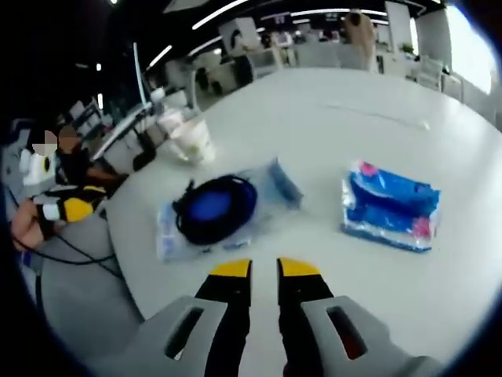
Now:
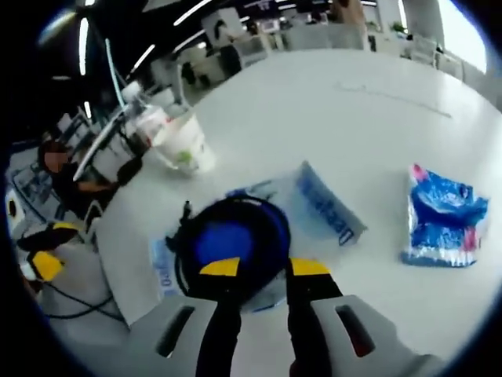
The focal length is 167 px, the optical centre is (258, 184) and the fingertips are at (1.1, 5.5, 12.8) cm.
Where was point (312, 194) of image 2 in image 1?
[274, 177]
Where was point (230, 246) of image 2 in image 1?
[216, 206]
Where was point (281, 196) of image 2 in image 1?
[256, 178]
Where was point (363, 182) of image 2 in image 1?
[318, 174]
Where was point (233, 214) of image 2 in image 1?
[221, 187]
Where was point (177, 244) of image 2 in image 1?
[179, 207]
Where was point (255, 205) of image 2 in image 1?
[238, 183]
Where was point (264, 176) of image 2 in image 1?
[249, 165]
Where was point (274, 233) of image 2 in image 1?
[246, 200]
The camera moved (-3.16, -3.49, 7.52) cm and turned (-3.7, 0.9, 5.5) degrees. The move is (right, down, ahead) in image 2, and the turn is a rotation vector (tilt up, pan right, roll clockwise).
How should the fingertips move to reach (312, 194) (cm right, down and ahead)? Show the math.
Same point in image 1: (274, 177)
Lens distortion: small
Without the rotation = (274, 177) rotated by (3.7, -0.9, -5.5) degrees = (270, 165)
Disparity in x = 270 − 312 = -42 px
Pixels from centre = 270 − 258 = 12 px
Depth = (focal length × move right − pixels from centre × move ahead) / disparity = (167 × (-3.16) − 12 × 7.52) / (-42) = (-527.72 − 90.24) / (-42) = -617.96 / (-42) = 14.7 cm
Right of the camera ≈ 5.0 cm
Down from the camera ≈ 0.9 cm
Offset = (right, down, depth) − fingertips = (5.0, 0.9, 14.7) − (1.1, 5.5, 12.8) = (3.9, -4.6, 1.9) cm
Between the fingers? no
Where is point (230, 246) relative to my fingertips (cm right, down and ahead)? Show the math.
Same point in image 1: (216, 206)
Lens distortion: small
Without the rotation = (216, 206) rotated by (3.7, -0.9, -5.5) degrees = (215, 199)
Disparity in y = 199 − 246 = -47 px
Pixels from centre = 199 − 184 = 15 px
Depth = (focal length × move down − pixels from centre × move ahead) / disparity = (167 × (-3.49) − 15 × 7.52) / (-47) = (-582.83 − 112.8) / (-47) = -695.63 / (-47) = 14.8 cm
Right of the camera ≈ -2.6 cm
Down from the camera ≈ 5.8 cm
Offset = (right, down, depth) − fingertips = (-2.6, 5.8, 14.8) − (1.1, 5.5, 12.8) = (-3.7, 0.3, 2.0) cm
Between the fingers? no
